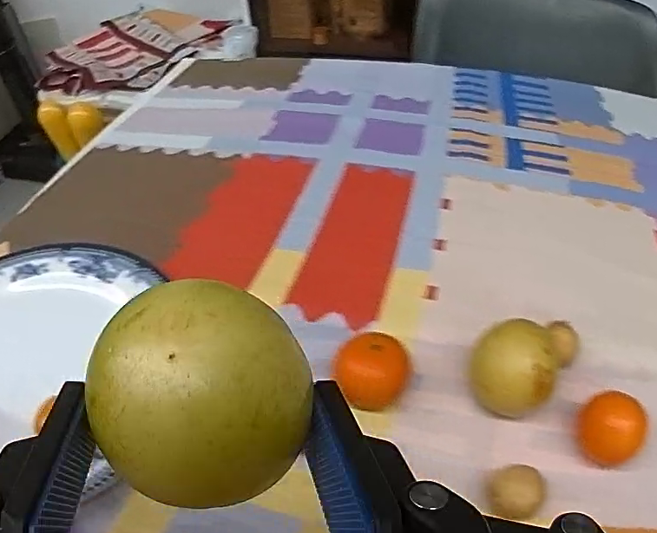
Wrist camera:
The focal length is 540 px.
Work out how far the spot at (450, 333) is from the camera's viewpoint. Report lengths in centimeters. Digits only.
31.7

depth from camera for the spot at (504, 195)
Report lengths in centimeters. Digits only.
42.2

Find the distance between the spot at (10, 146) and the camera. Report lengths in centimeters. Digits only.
196.4

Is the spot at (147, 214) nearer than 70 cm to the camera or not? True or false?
True

